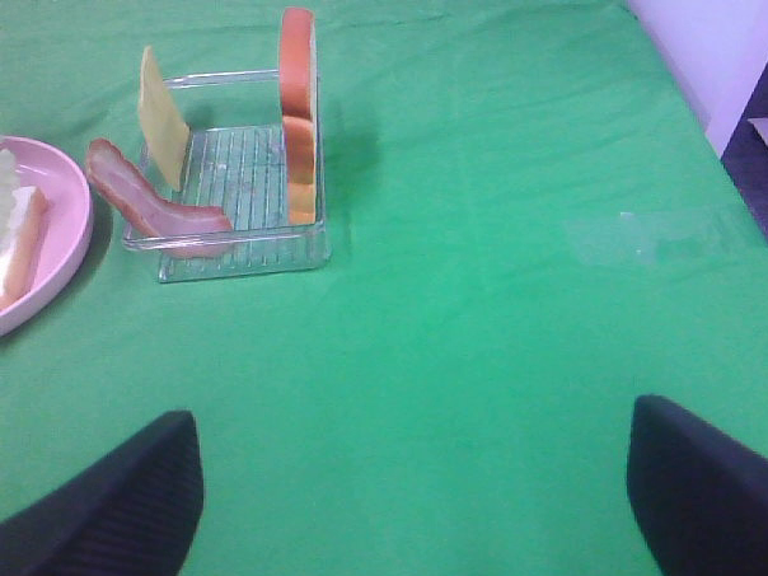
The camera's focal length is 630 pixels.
Operator: If I crop the image to keep only what lies right of the gripper, will the pink meat strip @ (117, 178) still be in the crop?
Robot: no
Operator: Tapping the pink meat strip @ (117, 178) on its left edge sends it which way, away from the centre or toward the centre of the image?
Robot: toward the centre
